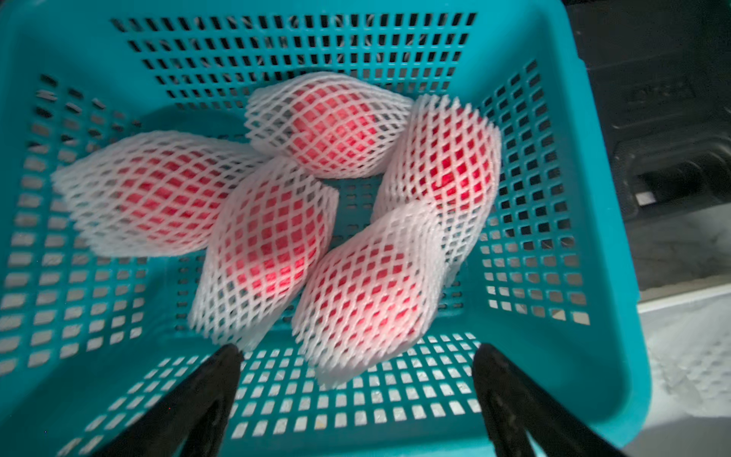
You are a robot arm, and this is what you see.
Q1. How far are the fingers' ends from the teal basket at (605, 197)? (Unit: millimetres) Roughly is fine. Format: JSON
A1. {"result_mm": 161}

